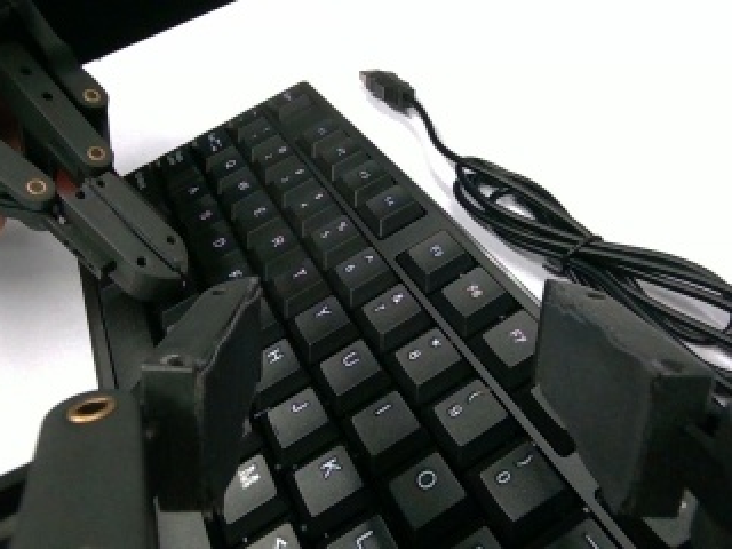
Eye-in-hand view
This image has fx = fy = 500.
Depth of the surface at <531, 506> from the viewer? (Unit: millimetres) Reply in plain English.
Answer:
Along the camera's viewing axis, the surface at <531, 506> is 107 millimetres out.
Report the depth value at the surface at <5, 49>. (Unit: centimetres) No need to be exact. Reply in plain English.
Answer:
Relative to the camera, the surface at <5, 49> sits at a depth of 16 centimetres.
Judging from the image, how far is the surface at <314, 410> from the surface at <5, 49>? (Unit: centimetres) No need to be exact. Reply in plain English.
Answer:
The distance separating the surface at <314, 410> and the surface at <5, 49> is roughly 15 centimetres.
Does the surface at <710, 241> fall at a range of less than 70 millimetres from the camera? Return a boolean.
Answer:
False
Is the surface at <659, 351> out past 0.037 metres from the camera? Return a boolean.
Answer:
True
